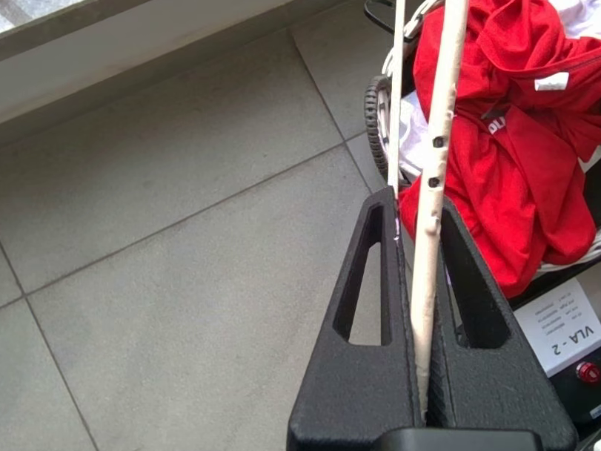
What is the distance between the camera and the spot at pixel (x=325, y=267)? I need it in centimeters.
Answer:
That's 88.5 centimeters.
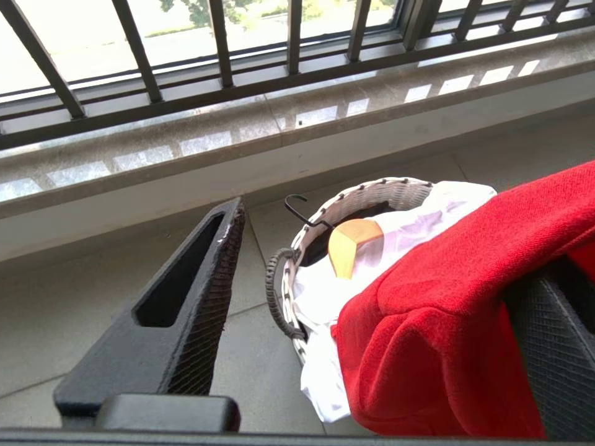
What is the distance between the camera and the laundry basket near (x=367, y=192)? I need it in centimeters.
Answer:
That's 70.2 centimeters.
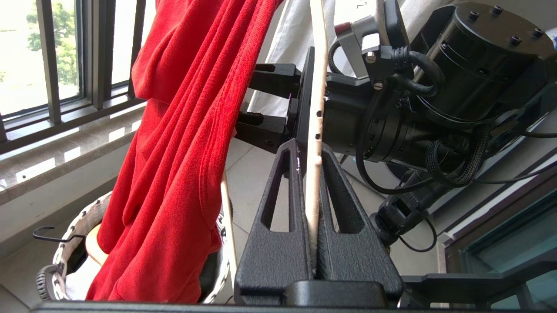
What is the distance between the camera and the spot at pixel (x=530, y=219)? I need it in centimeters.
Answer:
That's 140.3 centimeters.
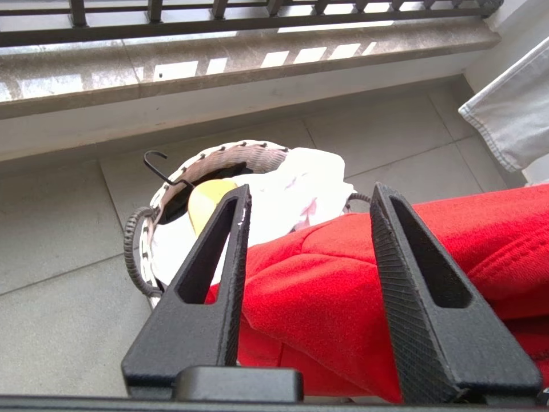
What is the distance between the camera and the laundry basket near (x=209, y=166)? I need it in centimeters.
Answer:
That's 67.4 centimeters.
